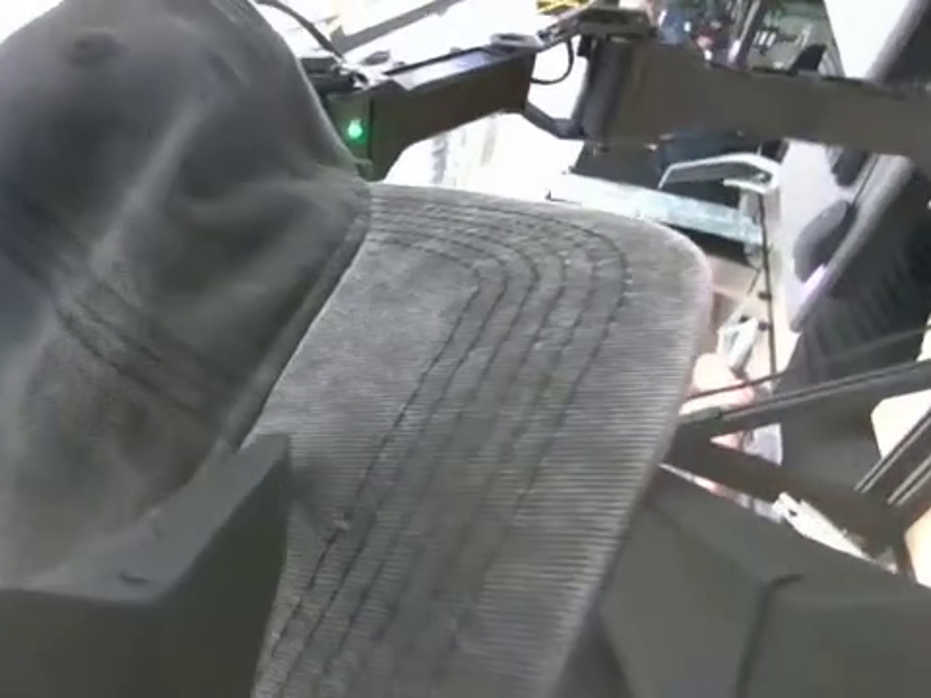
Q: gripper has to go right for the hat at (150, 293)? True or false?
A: false
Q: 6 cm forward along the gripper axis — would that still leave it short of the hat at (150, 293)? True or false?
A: false
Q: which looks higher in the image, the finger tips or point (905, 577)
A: the finger tips
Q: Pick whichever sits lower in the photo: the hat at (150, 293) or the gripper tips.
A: the gripper tips
